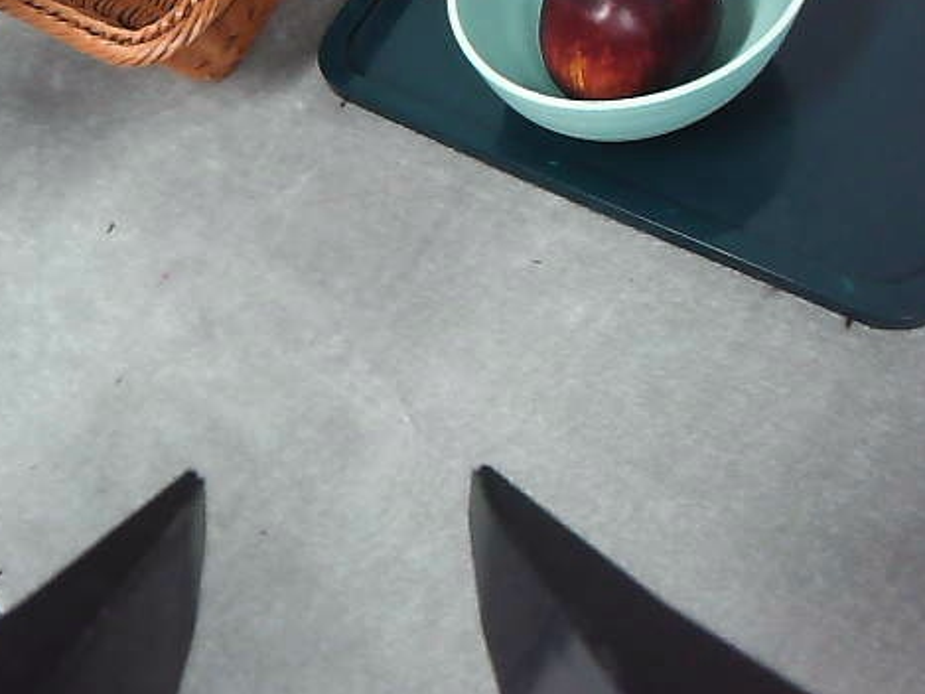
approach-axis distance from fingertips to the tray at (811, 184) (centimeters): 19.5
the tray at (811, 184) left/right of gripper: right
